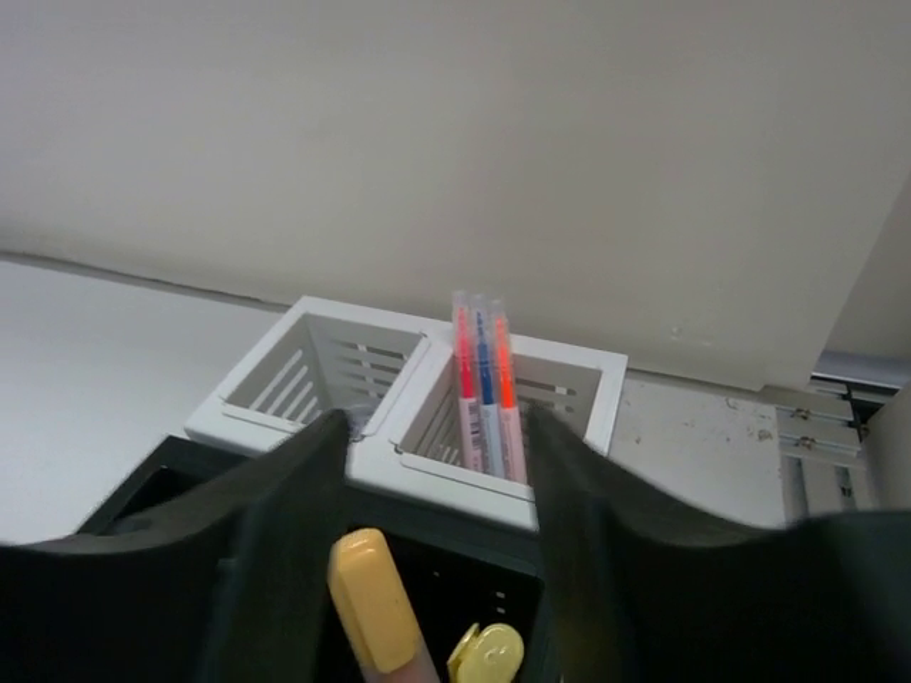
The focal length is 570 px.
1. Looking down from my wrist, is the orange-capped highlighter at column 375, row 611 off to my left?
yes
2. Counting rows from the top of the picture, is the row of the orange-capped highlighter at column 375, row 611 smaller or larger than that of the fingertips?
larger
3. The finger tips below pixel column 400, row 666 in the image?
no
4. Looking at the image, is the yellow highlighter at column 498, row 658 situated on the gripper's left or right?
right
